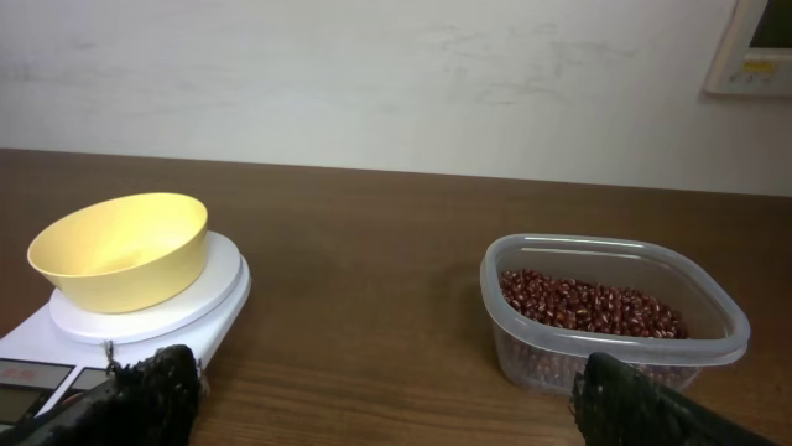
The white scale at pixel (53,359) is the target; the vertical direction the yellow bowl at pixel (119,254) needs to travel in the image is down.
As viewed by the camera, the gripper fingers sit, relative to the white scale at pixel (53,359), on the right.
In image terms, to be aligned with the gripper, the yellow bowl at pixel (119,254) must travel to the right.
